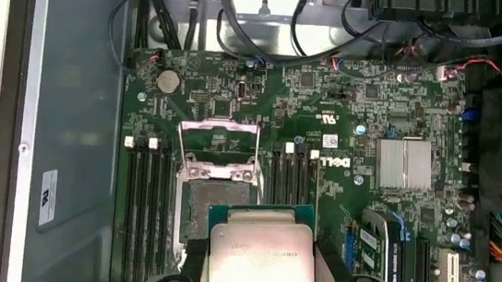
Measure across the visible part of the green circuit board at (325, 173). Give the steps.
Actual size ≈ 30.0 cm
Edge pixels: (118, 166), (459, 178)
Apparent size = √((459 - 118)² + (178 - 166)²) = 341 px
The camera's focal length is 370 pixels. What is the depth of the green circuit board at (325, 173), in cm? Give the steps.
Distance from the camera = focal length · actual size / apparent size = 370 · 30.0 / 341 = 32.6 cm
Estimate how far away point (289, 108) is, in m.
0.326
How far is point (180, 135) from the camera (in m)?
0.314
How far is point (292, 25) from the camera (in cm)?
33.6
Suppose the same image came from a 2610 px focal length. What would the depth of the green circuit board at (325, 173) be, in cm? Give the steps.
Distance from the camera = focal length · actual size / apparent size = 2610 · 30.0 / 341 = 229.6 cm
